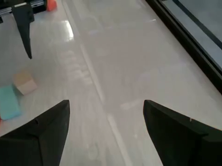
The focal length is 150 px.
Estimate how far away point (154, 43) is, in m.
0.358
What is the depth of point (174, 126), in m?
0.072
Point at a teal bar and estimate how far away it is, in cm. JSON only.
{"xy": [8, 102], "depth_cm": 26.3}
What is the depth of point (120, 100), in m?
0.285
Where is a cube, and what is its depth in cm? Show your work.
Location: (24, 84)
Endpoints: (18, 73), (29, 92)
Span in pixels = √((29 - 18)² + (92 - 73)²) = 22 px
Real span ≈ 4.1 cm
Distance = focal length · real span / span in pixels = 150 · 4.1 / 22 = 28.0 cm
